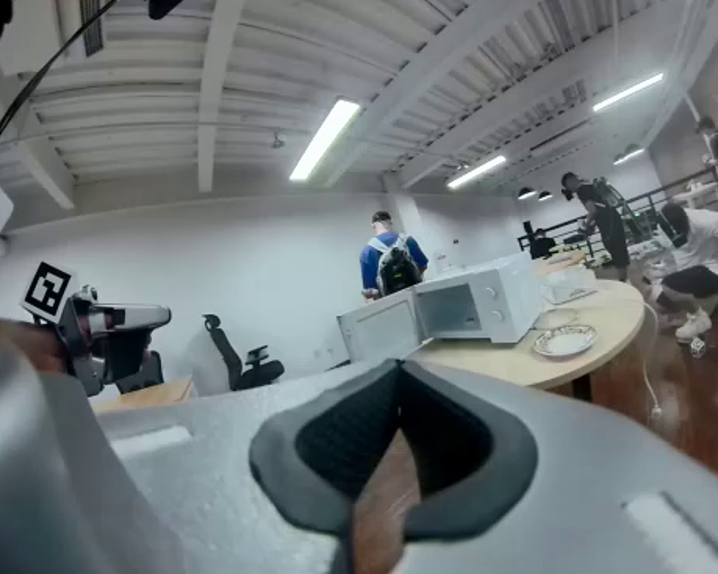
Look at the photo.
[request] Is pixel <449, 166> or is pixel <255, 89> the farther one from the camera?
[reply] pixel <449, 166>
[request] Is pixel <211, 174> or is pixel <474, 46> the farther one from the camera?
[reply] pixel <211, 174>
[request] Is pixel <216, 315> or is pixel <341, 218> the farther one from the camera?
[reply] pixel <341, 218>
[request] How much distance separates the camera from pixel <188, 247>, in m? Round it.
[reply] 2.6 m
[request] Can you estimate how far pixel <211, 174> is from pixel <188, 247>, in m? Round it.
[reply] 0.9 m
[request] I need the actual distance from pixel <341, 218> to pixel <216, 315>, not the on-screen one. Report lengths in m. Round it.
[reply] 2.2 m
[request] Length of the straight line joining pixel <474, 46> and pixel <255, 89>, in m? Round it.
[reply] 1.9 m
